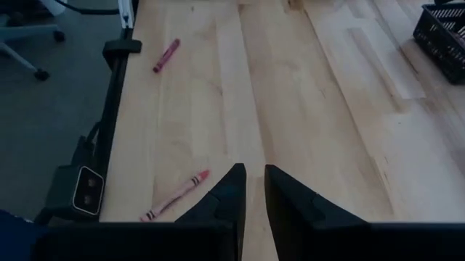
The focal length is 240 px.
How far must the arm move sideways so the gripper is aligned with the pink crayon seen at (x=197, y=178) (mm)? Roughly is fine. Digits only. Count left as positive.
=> 54
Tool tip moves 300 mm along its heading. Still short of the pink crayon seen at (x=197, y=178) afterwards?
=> no
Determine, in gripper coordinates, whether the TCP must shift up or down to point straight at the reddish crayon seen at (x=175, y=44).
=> up
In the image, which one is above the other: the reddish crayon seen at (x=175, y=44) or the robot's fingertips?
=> the reddish crayon seen at (x=175, y=44)
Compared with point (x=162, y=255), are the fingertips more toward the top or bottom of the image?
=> top
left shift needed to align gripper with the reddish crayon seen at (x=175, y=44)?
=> yes
